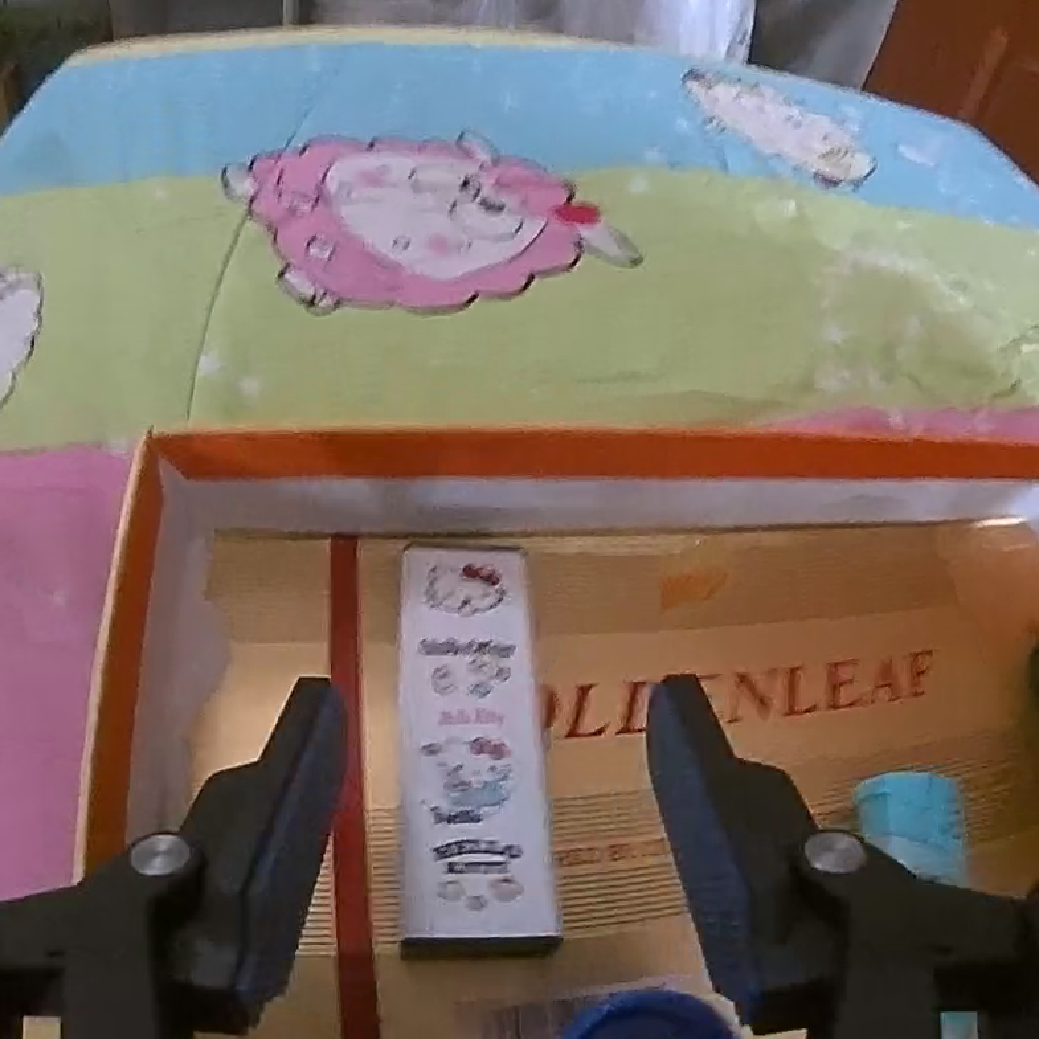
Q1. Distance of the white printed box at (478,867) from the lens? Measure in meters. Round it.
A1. about 0.12 meters

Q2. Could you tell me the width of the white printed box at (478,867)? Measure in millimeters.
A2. about 24 millimeters

